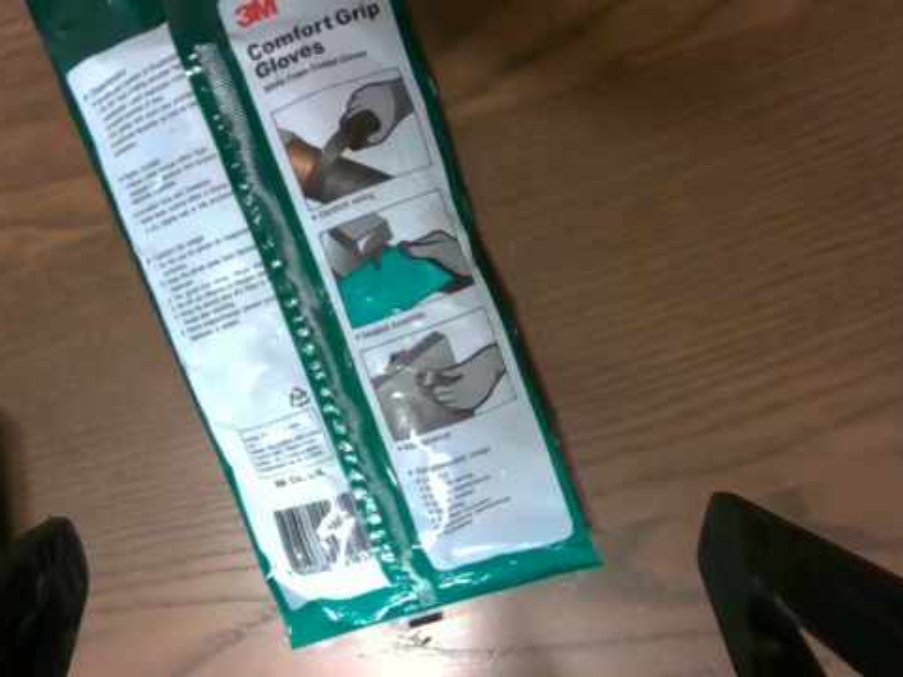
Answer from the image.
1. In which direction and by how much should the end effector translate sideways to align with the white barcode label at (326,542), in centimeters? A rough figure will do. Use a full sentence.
The off-center distance of the white barcode label at (326,542) from the gripper centerline is 2 cm to the left.
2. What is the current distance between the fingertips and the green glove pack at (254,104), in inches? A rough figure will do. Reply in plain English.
Straight-line range from the fingertips to the green glove pack at (254,104): 7 in.
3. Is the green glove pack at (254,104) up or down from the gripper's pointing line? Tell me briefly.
You'd move up.
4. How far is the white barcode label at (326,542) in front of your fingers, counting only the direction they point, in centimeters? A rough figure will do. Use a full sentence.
Projected onto the approach axis, the distance from the fingertips to the white barcode label at (326,542) comes to 12 cm.
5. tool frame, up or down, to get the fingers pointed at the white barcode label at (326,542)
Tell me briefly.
Move down.
